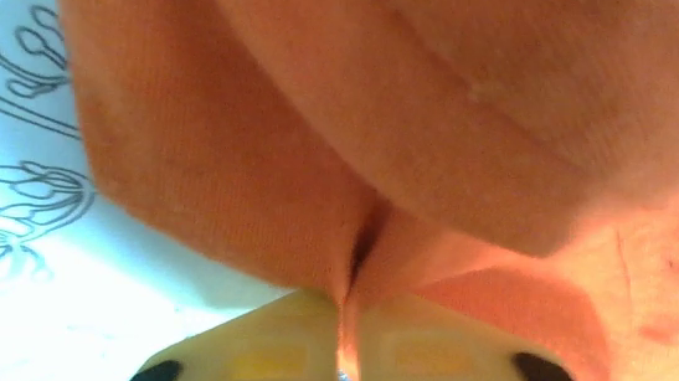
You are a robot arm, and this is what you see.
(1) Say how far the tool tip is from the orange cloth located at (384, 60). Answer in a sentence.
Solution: Distance from the claw tips to the orange cloth located at (384, 60) is estimated at 52 mm.
